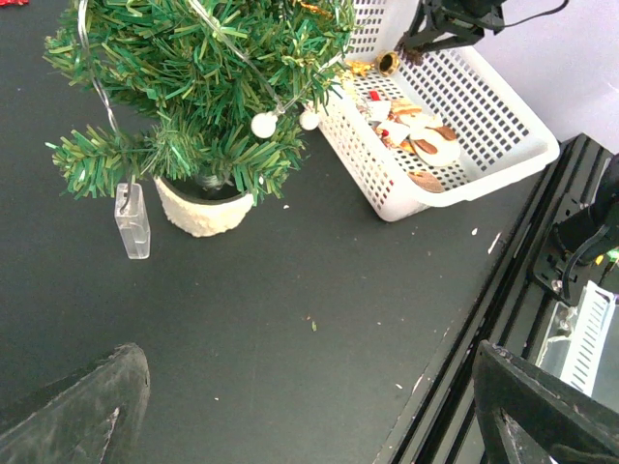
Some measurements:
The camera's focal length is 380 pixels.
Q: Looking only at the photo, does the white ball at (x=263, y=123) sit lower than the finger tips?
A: no
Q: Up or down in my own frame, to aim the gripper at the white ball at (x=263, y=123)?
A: up
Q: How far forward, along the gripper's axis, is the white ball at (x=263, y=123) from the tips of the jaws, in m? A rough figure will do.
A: 0.17 m
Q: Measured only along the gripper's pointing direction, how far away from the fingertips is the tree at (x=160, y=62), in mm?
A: 157 mm
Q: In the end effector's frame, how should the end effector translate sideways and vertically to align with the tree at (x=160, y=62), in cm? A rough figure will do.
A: 9 cm left, 7 cm up
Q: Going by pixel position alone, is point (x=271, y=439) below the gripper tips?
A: yes
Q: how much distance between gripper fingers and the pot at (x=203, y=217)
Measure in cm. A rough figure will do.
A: 27 cm
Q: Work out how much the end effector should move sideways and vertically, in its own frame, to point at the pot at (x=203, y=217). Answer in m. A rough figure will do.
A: 0.10 m left, 0.06 m down
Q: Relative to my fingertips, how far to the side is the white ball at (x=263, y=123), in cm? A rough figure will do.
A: 3 cm left
